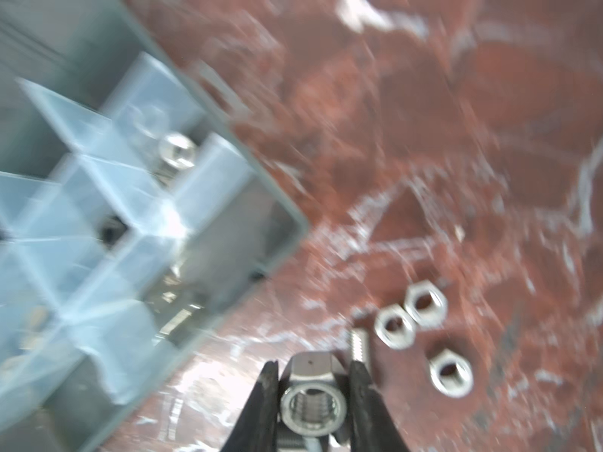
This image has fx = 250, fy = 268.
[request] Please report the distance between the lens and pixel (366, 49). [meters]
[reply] 0.183 meters from the camera.
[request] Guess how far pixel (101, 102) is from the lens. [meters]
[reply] Around 0.214 meters.
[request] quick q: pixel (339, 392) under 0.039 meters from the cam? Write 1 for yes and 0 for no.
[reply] 0
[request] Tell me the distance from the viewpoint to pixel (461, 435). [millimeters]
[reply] Approximately 165 millimeters.
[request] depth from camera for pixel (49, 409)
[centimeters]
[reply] Around 23.6 centimeters.
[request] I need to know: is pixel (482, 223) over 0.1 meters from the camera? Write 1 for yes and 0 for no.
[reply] 1
